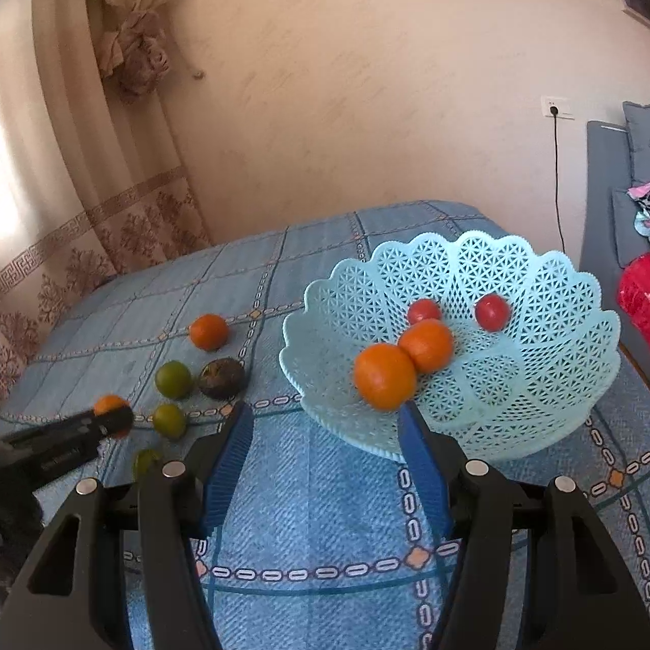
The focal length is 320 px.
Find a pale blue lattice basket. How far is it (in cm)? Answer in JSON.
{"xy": [517, 390], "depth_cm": 17.4}
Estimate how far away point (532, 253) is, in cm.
20.4
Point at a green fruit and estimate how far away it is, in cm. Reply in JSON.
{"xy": [174, 380], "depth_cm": 25.0}
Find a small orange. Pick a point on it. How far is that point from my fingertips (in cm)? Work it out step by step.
Where the fingertips would meet: pixel (325, 417), depth: about 12.9 cm
Small orange: pixel (383, 369), depth: about 18.1 cm
Forward = object depth - fingertip depth = 18.1 - 12.9 = 5.2 cm
Right of the fingertips: about 3.5 cm
Down from the fingertips: about -1.4 cm
Total distance = sqrt(forward^2 + right^2 + down^2) = sqrt(5.2^2 + 3.5^2 + (-1.4)^2) = 6.4 cm
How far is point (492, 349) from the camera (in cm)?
20.6
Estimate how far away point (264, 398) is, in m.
0.240
